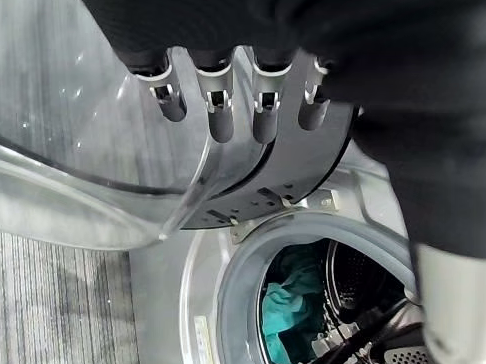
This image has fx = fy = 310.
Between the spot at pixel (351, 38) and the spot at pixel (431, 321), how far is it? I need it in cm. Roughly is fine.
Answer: 8
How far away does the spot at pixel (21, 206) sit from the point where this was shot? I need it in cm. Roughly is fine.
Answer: 23
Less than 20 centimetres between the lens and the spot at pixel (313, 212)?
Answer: Nope
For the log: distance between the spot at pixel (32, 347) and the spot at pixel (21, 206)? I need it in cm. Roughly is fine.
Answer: 45
